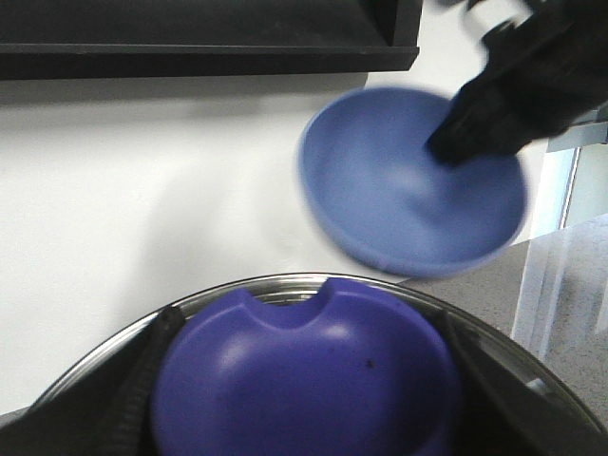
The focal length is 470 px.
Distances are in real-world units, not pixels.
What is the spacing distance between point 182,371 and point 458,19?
590mm

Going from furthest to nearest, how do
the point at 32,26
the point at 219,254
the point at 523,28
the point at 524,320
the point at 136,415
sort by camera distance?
the point at 524,320
the point at 219,254
the point at 32,26
the point at 523,28
the point at 136,415

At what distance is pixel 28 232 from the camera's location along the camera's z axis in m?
0.40

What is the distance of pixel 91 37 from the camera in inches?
12.80

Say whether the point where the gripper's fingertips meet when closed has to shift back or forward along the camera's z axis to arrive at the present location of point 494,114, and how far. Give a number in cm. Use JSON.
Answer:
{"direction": "forward", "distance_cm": 15.1}

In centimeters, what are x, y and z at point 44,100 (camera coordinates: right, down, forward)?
(-20.6, -8.6, 37.5)

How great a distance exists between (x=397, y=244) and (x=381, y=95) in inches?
4.05

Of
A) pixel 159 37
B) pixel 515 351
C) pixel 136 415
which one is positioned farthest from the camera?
pixel 159 37

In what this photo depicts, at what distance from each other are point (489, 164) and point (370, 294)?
0.23 m

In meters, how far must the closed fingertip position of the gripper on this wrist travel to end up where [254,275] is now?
0.42

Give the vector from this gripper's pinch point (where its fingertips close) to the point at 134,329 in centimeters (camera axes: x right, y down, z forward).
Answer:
(-5.8, 0.9, 4.7)

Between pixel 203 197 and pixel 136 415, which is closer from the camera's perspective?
pixel 136 415

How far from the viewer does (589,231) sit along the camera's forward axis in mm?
854

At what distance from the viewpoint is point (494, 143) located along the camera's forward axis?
0.27 m

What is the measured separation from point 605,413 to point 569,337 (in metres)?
0.12

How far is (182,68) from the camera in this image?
36.1 cm

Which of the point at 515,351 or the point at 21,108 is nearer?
the point at 515,351

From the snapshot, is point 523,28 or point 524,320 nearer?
point 523,28

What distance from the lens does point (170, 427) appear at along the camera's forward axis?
0.280 feet

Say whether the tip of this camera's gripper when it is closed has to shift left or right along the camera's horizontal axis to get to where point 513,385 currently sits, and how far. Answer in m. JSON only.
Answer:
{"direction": "right", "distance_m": 0.036}

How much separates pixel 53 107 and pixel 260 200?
21.4 cm

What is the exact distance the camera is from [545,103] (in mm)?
252

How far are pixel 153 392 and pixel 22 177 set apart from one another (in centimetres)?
36.5

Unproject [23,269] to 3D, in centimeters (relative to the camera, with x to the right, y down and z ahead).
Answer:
(-24.1, 5.2, 40.4)

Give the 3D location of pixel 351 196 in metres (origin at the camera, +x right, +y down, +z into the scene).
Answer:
(0.033, -0.009, 0.332)

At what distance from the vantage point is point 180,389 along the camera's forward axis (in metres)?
0.09

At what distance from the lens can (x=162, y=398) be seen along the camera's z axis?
86 mm
